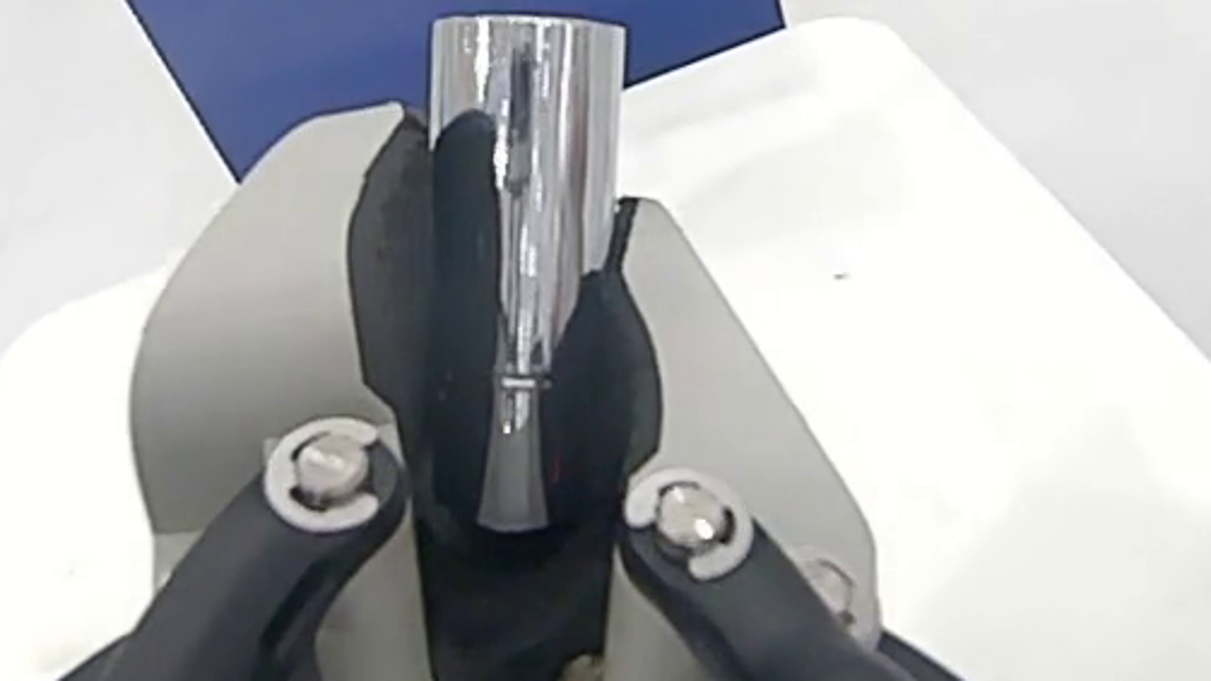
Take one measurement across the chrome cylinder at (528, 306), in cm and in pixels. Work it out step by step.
Real span ≈ 5.3 cm
Endpoints: (528, 15), (528, 528)
Span in pixels = 528 - 15 = 513 px
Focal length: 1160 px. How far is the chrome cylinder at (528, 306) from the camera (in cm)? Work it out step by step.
Distance from the camera = focal length * real span / span in pixels = 1160 * 5.3 / 513 = 12.0 cm
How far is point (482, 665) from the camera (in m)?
0.112
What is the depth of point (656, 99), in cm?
71.3
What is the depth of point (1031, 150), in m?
1.459
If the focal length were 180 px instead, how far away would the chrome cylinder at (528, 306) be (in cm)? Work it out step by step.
Distance from the camera = focal length * real span / span in pixels = 180 * 5.3 / 513 = 1.9 cm
